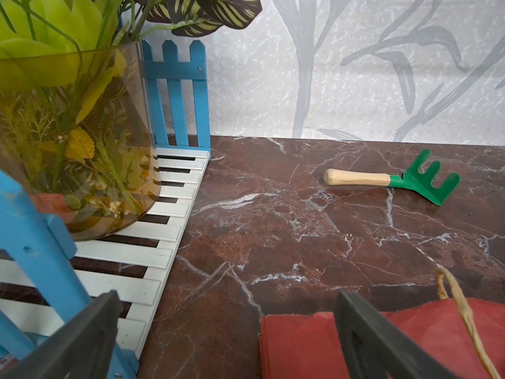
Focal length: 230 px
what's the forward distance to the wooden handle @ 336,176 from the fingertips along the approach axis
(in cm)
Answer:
21.7 cm
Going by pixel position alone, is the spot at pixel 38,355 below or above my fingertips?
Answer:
below
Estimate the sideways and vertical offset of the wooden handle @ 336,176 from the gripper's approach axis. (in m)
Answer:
right by 0.153 m and down by 0.056 m
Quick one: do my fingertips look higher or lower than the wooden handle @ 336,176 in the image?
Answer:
lower
